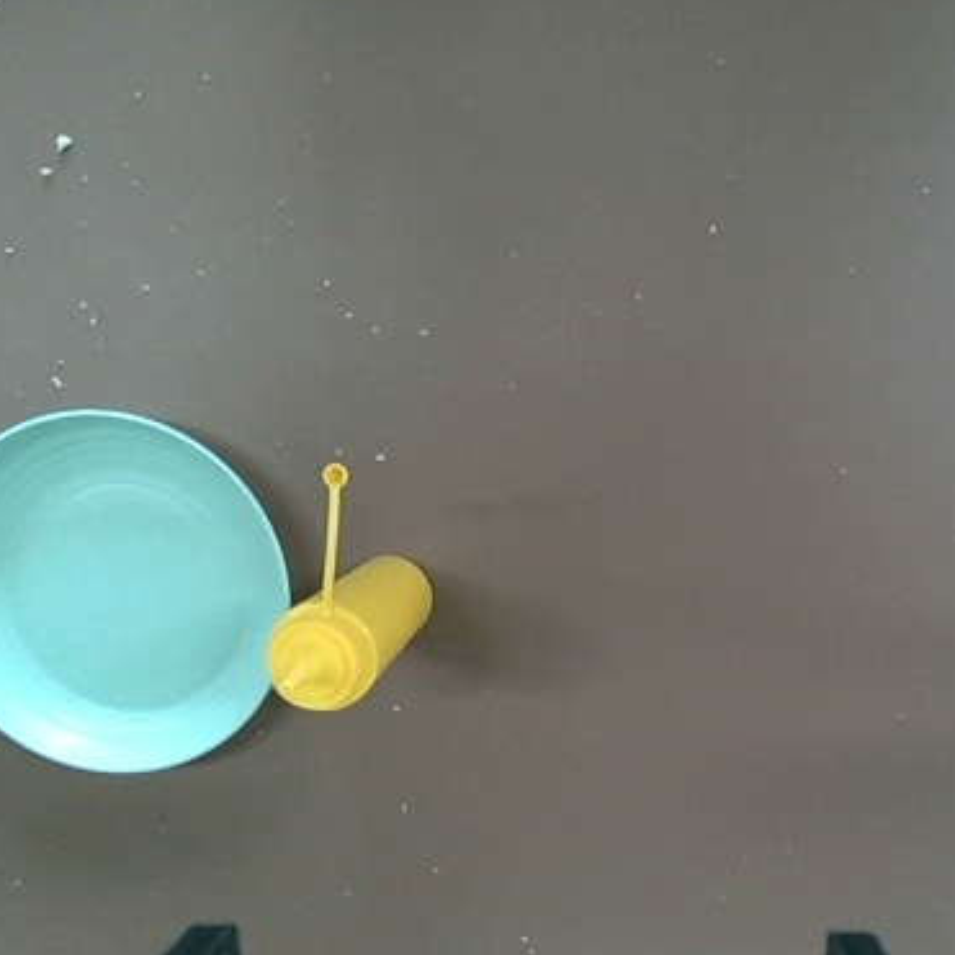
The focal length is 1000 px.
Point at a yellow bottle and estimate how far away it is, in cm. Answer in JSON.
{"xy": [341, 637], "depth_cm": 40.7}
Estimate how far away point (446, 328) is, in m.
0.533
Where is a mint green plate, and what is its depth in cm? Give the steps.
Location: (101, 562)
Endpoints: (59, 760), (144, 420)
Size in pixels = sqrt((144 - 59)^2 + (760 - 420)^2) = 350 px
Real size: about 19.5 cm
Depth = focal length * real size / size in pixels = 1000 * 19.5 / 350 = 55.7 cm
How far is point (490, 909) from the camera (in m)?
0.592
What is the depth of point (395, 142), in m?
0.517
